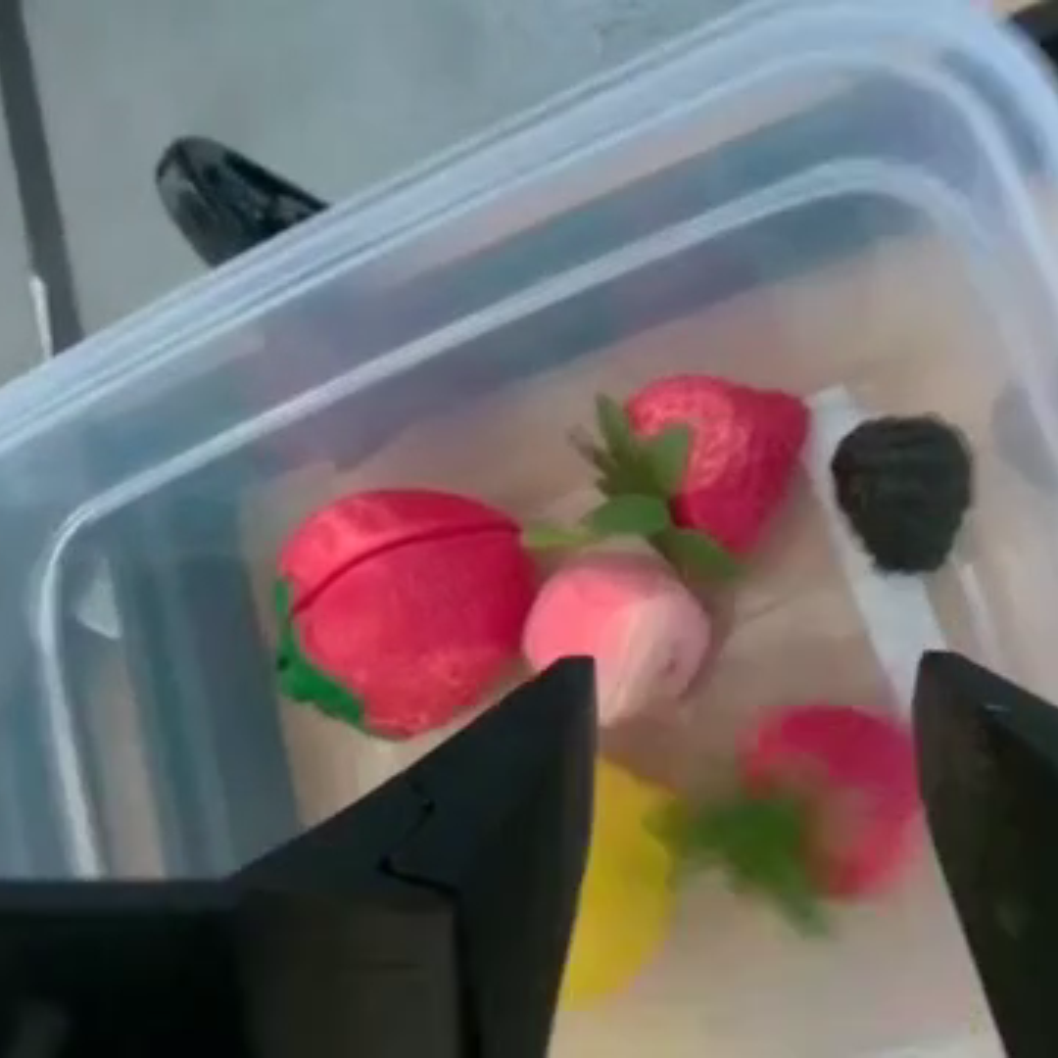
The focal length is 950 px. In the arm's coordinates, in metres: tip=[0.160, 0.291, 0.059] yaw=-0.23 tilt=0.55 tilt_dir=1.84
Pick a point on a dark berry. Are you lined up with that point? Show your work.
Dark berry: pixel (903, 483)
Going straight down, the gripper lands at: (817, 687)
Offset right in the image ≈ 0.018 m
Offset up in the image ≈ 0.035 m
Image right, in the arm's axes = (cos(yaw), sin(yaw)) = (cos(-0.23), sin(-0.23)) = (0.974, -0.228)
Image up, in the arm's axes = (-sin(yaw), cos(yaw)) = (0.228, 0.974)
Move = offset right × image right + offset up × image up = 0.018 × (0.974, -0.228) + 0.035 × (0.228, 0.974) = (0.026, 0.030) m
Target = tip + move = (0.160, 0.291) + (0.026, 0.030) = (0.186, 0.321) m
Length of the move = √(0.026² + 0.030²) = 0.040 m
Lined up (within 0.02 m)? 0.040 ≥ 0.02, so no
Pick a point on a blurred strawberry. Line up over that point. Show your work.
Blurred strawberry: pixel (833, 800)
Going straight down, the gripper lands at: (817, 687)
Offset right in the image ≈ 0.004 m
Offset up in the image ≈ -0.018 m
Image right, in the arm's axes = (cos(yaw), sin(yaw)) = (cos(-0.23), sin(-0.23)) = (0.974, -0.228)
Image up, in the arm's axes = (-sin(yaw), cos(yaw)) = (0.228, 0.974)
Move = offset right × image right + offset up × image up = 0.004 × (0.974, -0.228) + (-0.018) × (0.228, 0.974) = (0.000, -0.018) m
Target = tip + move = (0.160, 0.291) + (0.000, -0.018) = (0.160, 0.273) m
Length of the move = √(0.000² + (-0.018)²) = 0.018 m
Lined up already (within 0.02 m)? 0.018 < 0.02, so yes
